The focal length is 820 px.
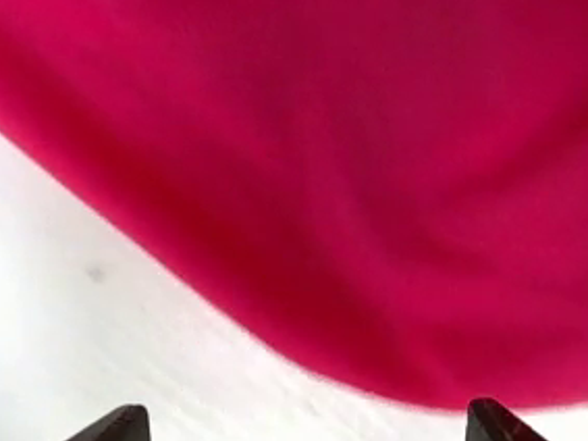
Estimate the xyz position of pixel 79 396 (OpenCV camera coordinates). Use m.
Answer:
(-0.060, 0.049, 0.228)

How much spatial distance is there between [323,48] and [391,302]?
2.35 inches

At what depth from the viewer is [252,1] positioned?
18.3cm

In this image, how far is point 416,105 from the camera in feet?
0.602

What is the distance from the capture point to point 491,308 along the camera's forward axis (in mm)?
187

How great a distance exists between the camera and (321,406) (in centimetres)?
21.5

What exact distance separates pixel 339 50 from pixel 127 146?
0.184ft

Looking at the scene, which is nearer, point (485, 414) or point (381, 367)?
point (485, 414)

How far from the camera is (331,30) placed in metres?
0.183

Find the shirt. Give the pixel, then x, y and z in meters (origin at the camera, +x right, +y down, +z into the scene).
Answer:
(497,80), at (0.044, -0.030, 0.178)

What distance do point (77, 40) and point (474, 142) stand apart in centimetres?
9.3

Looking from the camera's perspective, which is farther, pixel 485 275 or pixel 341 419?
pixel 341 419

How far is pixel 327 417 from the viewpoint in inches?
8.46

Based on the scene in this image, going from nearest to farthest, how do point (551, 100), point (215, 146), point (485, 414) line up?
point (485, 414) → point (551, 100) → point (215, 146)

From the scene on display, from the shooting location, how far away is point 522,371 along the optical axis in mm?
190

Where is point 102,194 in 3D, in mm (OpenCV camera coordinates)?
(-46, -6, 205)

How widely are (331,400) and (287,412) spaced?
0.042ft

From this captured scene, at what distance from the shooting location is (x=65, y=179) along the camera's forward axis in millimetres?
207
